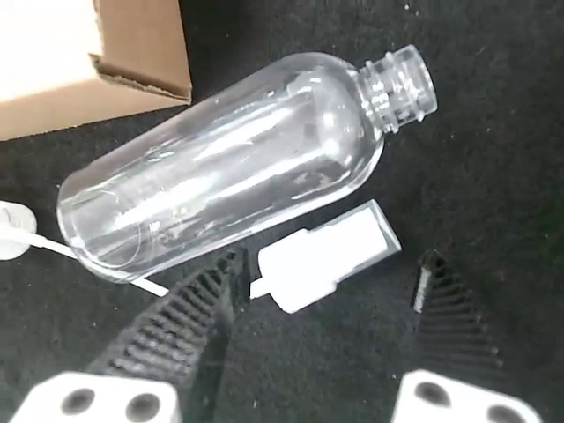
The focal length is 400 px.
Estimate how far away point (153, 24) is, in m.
0.125
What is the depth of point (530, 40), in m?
0.117
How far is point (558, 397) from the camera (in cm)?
12.6
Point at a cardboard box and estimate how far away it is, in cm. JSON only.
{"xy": [85, 61], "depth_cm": 10.0}
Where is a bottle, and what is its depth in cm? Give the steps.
Location: (285, 143)
Opposite edges: (72, 248), (427, 70)
Size in the image = √((427 - 72)² + (248 - 70)²) = 397 px
Real size ≈ 11.1 cm
Distance = focal length × real size / size in the image = 400 × 11.1 / 397 = 11.2 cm
